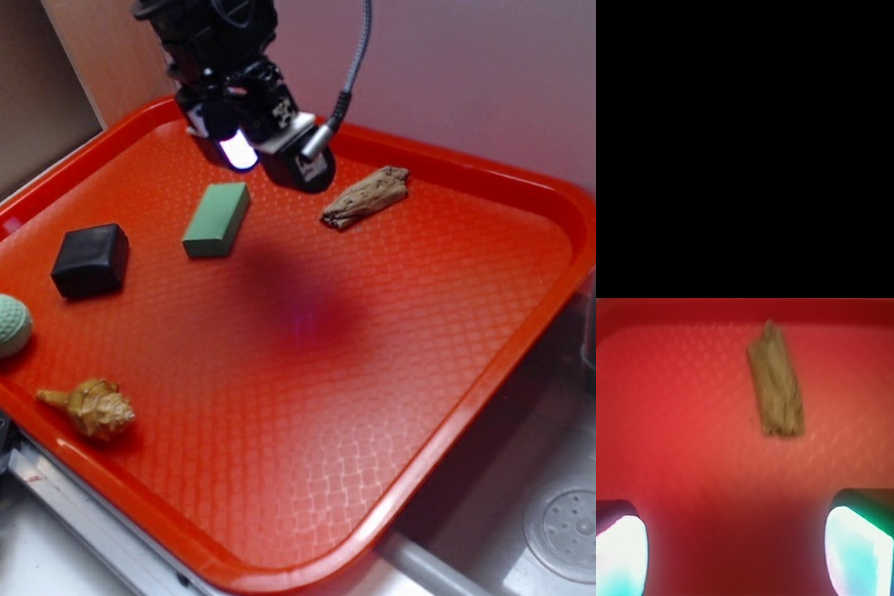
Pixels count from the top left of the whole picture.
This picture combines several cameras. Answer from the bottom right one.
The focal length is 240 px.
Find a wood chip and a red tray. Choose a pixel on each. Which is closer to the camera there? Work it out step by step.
Wood chip: at (776, 385), depth ≈ 13.0 cm
Red tray: at (649, 302), depth ≈ 15.3 cm
Depths: 13.0 < 15.3
Closer to the camera: wood chip
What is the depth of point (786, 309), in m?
0.14
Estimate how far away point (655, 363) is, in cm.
16.1
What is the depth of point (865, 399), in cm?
12.8
